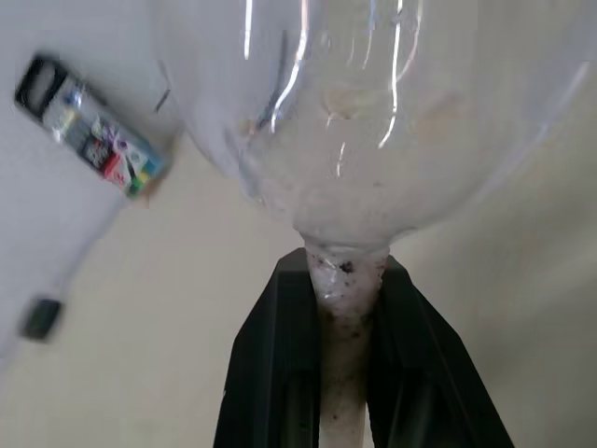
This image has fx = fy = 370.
Measured from the camera, is pixel (295, 314) farther than pixel (58, 91)? (yes/no) -> no
Measured from the camera, is pixel (96, 122) farther than pixel (271, 62)? (yes/no) -> yes
How far away from the viewer does pixel (344, 359) sit, in centimetres? Digits only. -> 7.0
In this picture, how far from the camera is pixel (296, 285), in centimetres? Digits only. -> 6.9
Could you estimate how far pixel (375, 351) is from the camera, in centimetres? Digits only. -> 6.8
How far is pixel (375, 351) to pixel (296, 285), in centimetres? Digits only. -> 1.9
